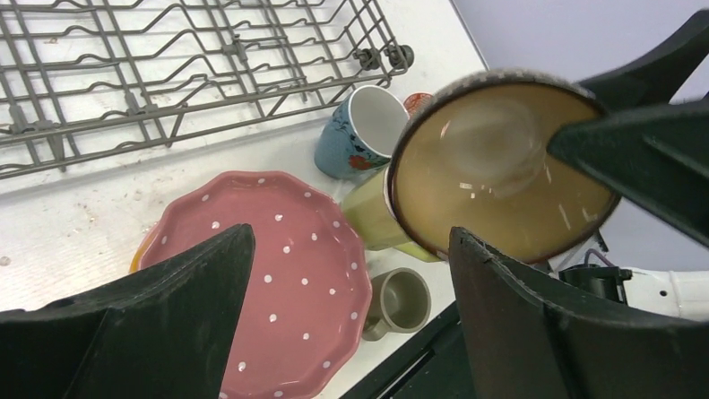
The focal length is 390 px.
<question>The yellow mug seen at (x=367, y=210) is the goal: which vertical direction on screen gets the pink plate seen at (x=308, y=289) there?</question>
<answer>up</answer>
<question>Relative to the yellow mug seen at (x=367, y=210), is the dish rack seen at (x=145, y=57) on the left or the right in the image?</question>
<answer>left</answer>
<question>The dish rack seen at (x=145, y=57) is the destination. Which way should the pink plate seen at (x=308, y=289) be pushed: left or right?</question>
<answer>left</answer>
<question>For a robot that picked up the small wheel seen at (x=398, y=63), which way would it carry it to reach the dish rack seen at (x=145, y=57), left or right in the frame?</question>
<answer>left</answer>
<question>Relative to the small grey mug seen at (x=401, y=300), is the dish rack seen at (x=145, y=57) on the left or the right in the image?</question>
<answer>left</answer>
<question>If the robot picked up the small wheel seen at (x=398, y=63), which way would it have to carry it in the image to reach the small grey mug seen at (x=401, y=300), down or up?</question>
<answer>down</answer>
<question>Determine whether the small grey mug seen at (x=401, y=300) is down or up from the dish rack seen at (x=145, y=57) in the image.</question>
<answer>down</answer>
